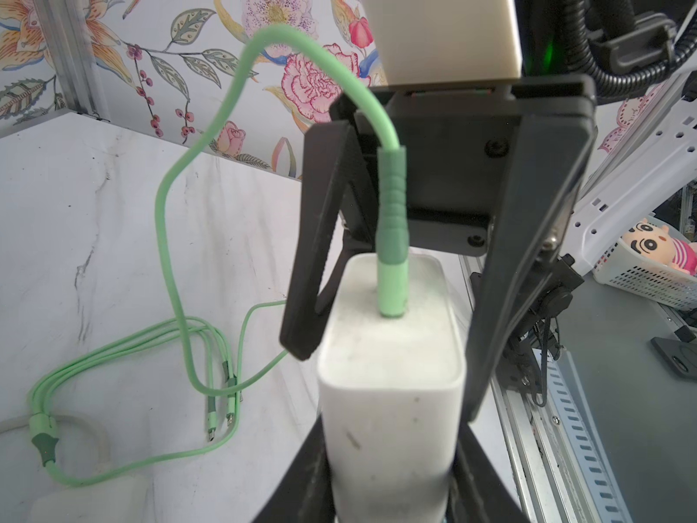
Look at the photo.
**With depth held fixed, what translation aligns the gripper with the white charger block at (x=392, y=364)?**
Adjust 0.0 inches to the left and 1.7 inches up.

